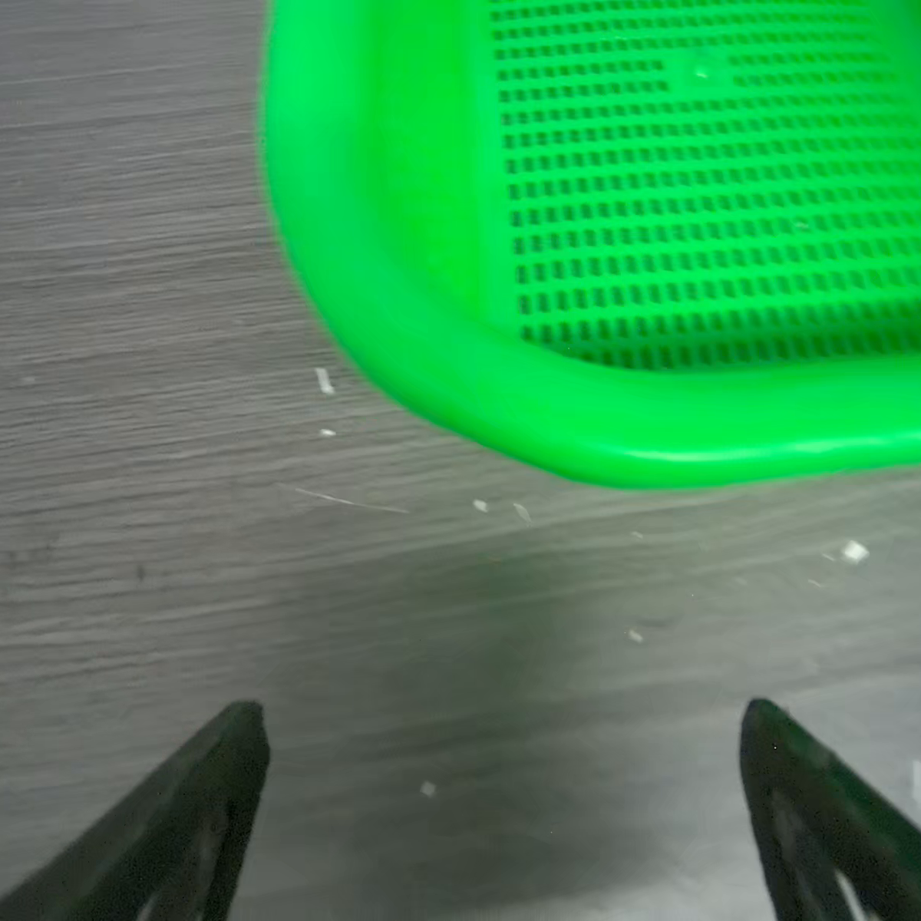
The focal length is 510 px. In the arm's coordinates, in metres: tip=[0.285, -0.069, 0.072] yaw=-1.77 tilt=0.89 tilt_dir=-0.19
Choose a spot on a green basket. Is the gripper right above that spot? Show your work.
Green basket: at (688, 241)
Going straight down, the gripper lands at: (492, 720)
Offset right in the picture: about 0.072 m
Offset up in the picture: about 0.144 m
Picture right, in the arm's axes = (cos(yaw), sin(yaw)) = (cos(-1.77), sin(-1.77)) = (-0.198, -0.980)
Picture up, in the arm's axes = (-sin(yaw), cos(yaw)) = (0.980, -0.198)
Move = offset right * picture right + offset up * picture up = 0.072 * (-0.198, -0.980) + 0.144 * (0.980, -0.198) = (0.127, -0.099) m
Target = tip + move = (0.285, -0.069) + (0.127, -0.099) = (0.412, -0.168) m
Distance to move = sqrt(0.127^2 + (-0.099)^2) = 0.161 m
Lined up (within 0.02 m)? 0.161 >= 0.02, so no
